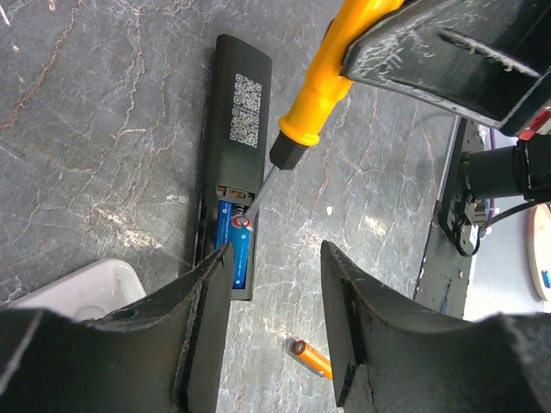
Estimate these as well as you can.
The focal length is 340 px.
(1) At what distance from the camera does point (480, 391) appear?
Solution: 3.9 centimetres
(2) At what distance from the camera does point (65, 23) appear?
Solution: 14.9 centimetres
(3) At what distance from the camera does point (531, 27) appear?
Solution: 12.8 centimetres
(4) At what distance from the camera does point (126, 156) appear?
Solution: 16.1 centimetres
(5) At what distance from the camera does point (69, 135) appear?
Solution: 14.6 centimetres
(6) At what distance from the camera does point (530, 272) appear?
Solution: 64.1 centimetres
